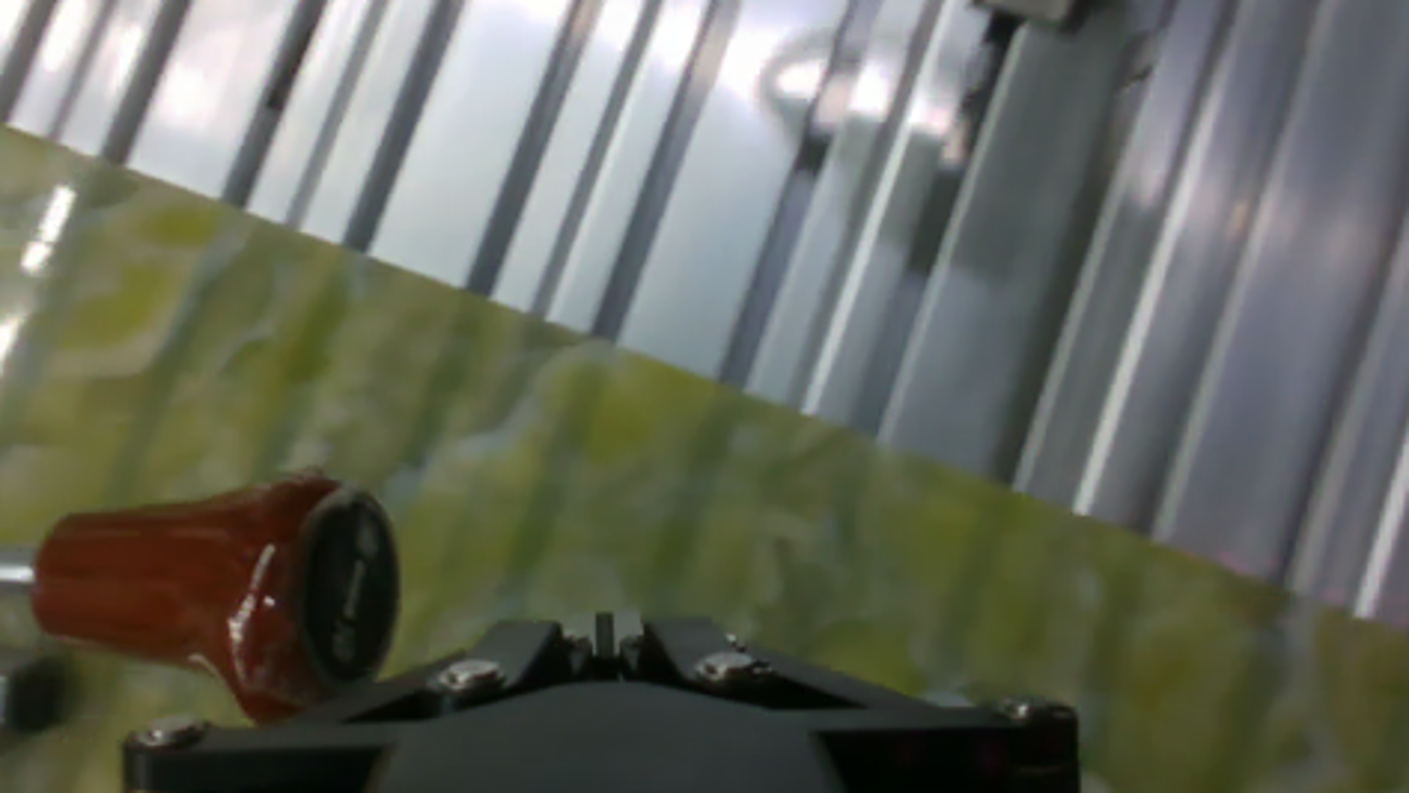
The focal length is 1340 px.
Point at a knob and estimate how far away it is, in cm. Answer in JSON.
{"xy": [236, 585], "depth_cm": 24.8}
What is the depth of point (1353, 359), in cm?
37.9
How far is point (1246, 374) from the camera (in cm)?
38.1
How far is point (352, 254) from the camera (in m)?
0.40
